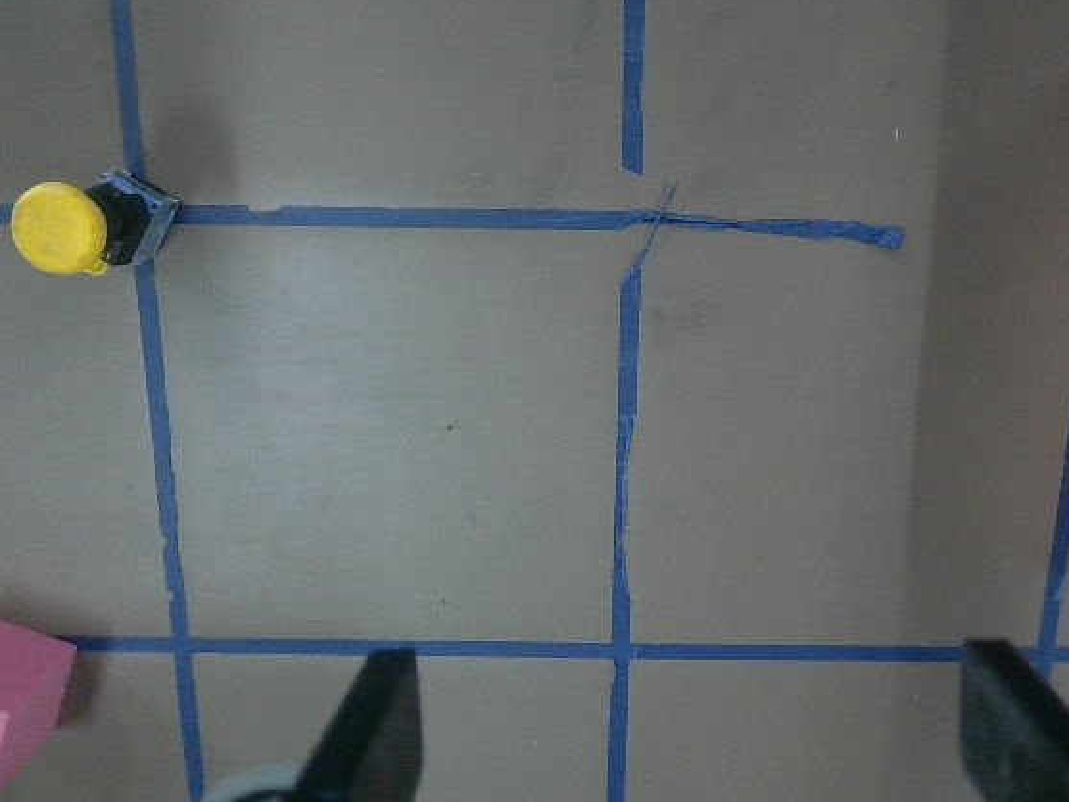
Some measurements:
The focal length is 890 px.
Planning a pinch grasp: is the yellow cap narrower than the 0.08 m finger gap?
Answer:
yes
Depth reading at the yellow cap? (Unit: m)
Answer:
0.366 m
